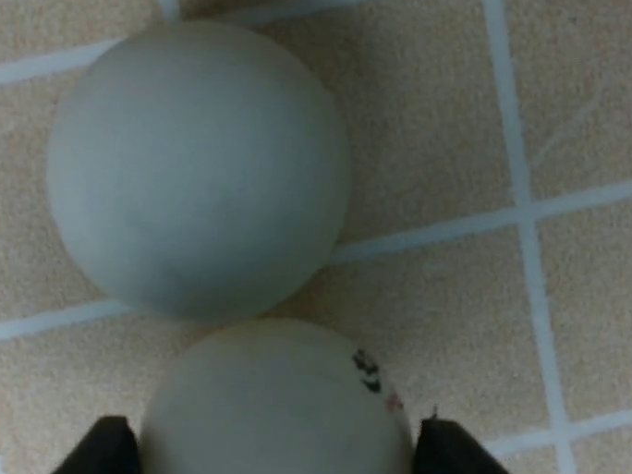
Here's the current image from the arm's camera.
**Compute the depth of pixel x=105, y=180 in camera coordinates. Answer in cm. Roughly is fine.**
10 centimeters or so.

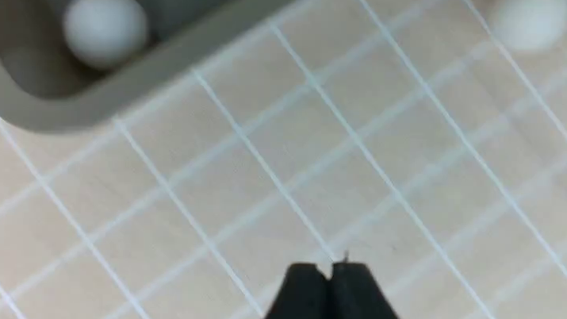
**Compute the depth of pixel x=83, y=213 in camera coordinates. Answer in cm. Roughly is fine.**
37 centimeters or so.

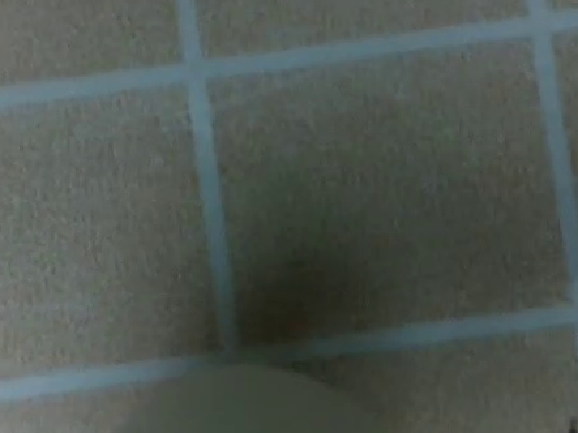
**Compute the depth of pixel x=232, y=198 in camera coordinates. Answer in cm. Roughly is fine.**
16 centimeters or so.

